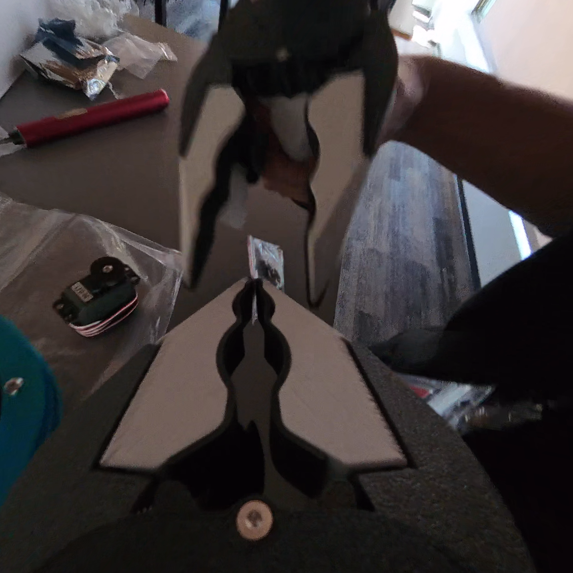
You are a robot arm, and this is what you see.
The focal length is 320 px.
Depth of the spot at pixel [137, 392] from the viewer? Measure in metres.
0.073
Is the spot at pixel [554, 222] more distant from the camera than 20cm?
yep
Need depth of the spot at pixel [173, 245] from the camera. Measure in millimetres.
285
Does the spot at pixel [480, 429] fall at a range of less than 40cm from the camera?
yep
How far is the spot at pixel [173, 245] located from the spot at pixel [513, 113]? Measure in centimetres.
27.8
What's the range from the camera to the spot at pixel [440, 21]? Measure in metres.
4.813
